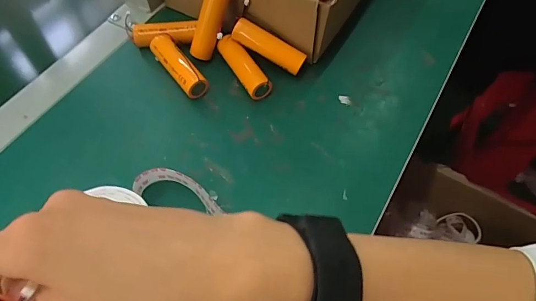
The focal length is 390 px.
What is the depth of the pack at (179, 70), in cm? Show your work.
Edges: (153, 37), (202, 95)
True span ≈ 7.1 cm
Span in pixels = √((202 − 153)² + (95 − 37)²) = 76 px
Distance = focal length × true span / span in pixels = 390 × 7.1 / 76 = 36.4 cm
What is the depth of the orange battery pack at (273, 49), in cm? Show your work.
Edges: (234, 26), (301, 66)
True span ≈ 7.3 cm
Span in pixels = √((301 − 234)² + (66 − 26)²) = 78 px
Distance = focal length × true span / span in pixels = 390 × 7.3 / 78 = 36.5 cm
